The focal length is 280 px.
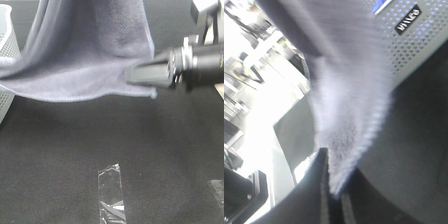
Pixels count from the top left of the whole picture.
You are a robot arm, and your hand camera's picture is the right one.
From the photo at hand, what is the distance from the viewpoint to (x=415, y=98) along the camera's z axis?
1.299 ft

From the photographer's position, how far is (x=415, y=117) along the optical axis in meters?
0.374

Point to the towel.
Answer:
(345, 121)

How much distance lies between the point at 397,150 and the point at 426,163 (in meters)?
0.046

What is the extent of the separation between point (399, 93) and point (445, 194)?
177mm

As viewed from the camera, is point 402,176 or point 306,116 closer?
point 402,176

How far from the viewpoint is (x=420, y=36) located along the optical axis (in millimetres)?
398

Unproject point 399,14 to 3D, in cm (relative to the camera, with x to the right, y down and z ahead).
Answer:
(8.1, -12.5, 37.0)

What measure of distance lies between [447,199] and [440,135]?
7.7cm

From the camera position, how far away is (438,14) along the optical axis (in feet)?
1.283

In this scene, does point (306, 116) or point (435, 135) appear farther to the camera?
point (306, 116)

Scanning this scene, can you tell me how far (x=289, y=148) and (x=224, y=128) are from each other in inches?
101.60

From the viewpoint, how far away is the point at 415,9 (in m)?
0.376

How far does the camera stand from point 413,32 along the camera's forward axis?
0.391 m

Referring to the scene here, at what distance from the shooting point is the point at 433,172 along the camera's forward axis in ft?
1.014

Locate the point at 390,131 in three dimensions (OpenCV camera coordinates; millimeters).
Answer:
(75, 26, 389)

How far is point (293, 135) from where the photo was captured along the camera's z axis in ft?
1.874
